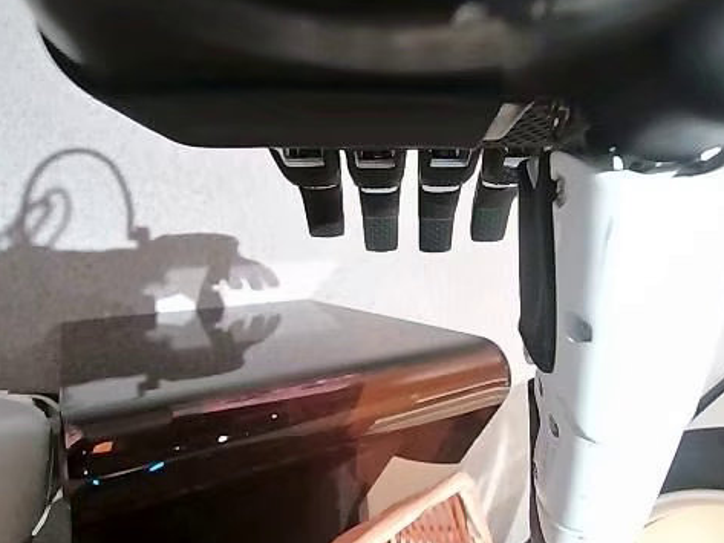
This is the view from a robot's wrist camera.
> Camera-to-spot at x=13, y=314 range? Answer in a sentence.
That's 53.6 centimetres.
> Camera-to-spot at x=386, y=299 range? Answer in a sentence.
That's 75.0 centimetres.
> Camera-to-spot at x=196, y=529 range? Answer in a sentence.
That's 25.3 centimetres.
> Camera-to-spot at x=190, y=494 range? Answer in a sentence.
That's 24.6 centimetres.
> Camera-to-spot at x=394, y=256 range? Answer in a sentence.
That's 76.3 centimetres.
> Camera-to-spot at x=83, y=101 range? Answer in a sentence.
That's 58.9 centimetres.
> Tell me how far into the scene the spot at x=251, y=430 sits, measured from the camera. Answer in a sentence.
I'd say 25.9 centimetres.
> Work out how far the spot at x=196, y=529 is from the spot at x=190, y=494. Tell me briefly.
~2.3 centimetres
